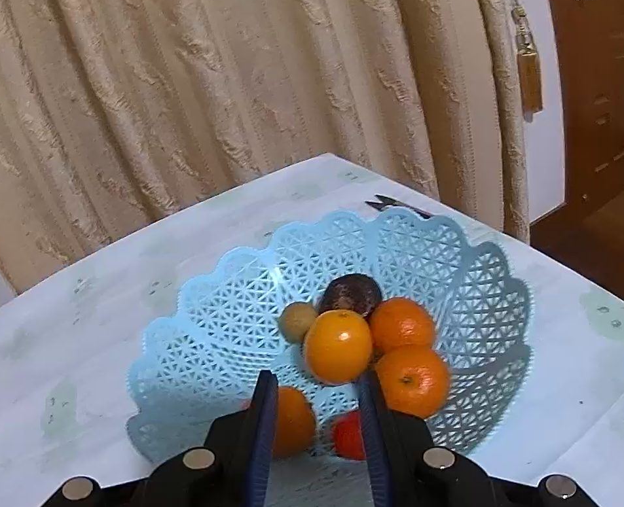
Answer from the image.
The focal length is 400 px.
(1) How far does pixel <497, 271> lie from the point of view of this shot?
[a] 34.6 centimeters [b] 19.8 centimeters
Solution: b
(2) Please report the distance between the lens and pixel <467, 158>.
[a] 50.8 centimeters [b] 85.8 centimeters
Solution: b
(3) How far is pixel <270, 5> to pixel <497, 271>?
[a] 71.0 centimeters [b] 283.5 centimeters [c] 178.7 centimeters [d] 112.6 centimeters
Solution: a
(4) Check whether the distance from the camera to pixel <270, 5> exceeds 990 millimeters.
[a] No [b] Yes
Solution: a
